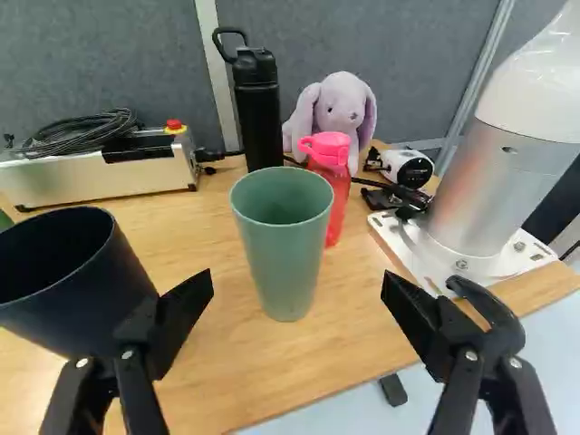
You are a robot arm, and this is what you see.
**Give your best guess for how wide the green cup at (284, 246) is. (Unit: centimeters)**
7.2 centimeters

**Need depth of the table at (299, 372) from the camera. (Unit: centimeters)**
22.7 centimeters

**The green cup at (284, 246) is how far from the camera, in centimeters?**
16.4 centimeters

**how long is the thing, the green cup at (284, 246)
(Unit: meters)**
0.151 meters

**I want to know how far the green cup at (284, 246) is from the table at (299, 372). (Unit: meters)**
0.154 meters

